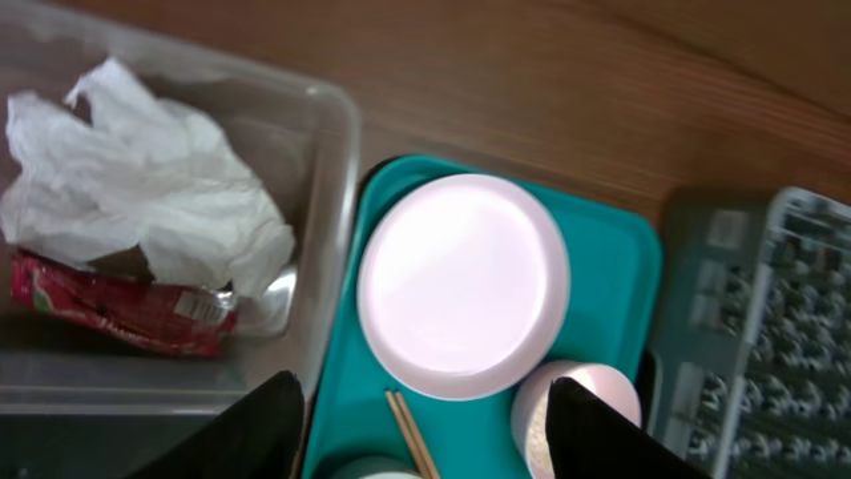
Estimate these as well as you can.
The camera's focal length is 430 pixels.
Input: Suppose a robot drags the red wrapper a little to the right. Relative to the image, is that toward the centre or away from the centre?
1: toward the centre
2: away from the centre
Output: 1
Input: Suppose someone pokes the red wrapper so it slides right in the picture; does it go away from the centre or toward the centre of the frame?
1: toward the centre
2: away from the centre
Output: 1
